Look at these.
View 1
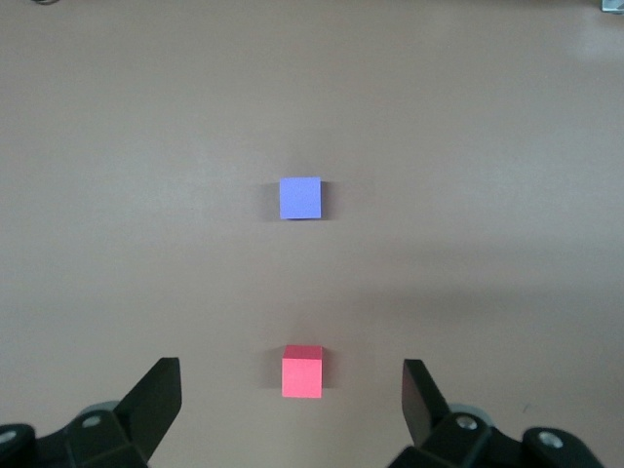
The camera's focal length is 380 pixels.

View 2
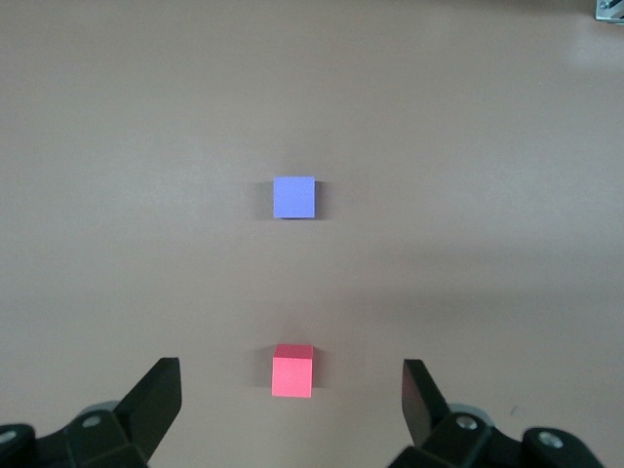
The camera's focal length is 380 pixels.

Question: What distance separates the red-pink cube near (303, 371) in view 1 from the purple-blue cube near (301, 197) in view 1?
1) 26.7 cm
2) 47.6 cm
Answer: 1

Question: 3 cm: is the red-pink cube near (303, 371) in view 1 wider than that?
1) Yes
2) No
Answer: 1

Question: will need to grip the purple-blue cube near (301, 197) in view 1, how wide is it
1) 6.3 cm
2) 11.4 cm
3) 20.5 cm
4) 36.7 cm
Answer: 1

